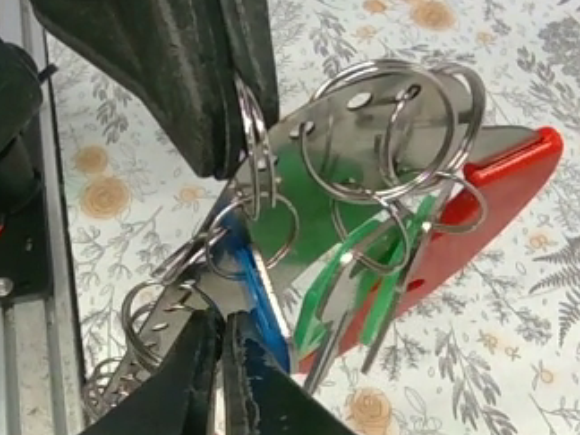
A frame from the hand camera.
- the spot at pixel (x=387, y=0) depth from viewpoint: 0.685 metres
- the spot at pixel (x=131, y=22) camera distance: 0.135 metres
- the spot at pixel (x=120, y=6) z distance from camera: 0.140 metres
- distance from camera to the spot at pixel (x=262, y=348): 0.121 metres
